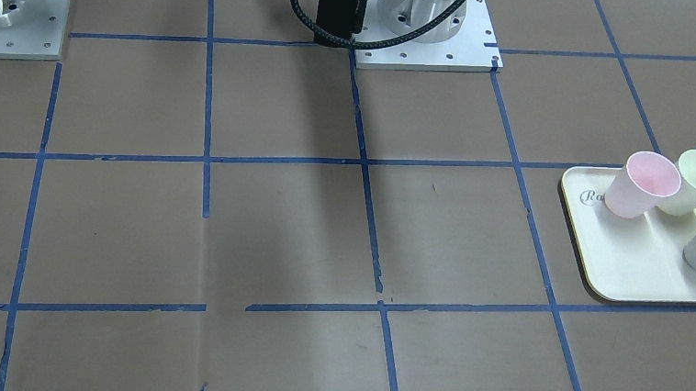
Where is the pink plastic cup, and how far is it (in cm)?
(645, 177), 93.6 cm
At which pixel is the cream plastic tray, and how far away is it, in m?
(643, 258), 0.914 m
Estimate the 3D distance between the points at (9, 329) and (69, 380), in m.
0.11
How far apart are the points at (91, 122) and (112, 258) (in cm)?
24.0
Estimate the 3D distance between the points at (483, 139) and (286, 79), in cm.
33.2
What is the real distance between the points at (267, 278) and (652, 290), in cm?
54.2
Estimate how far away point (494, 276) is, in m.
0.90
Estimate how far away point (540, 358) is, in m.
0.84
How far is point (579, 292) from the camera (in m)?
0.89
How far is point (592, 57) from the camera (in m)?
1.10
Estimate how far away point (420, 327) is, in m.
0.86
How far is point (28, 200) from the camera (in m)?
0.92
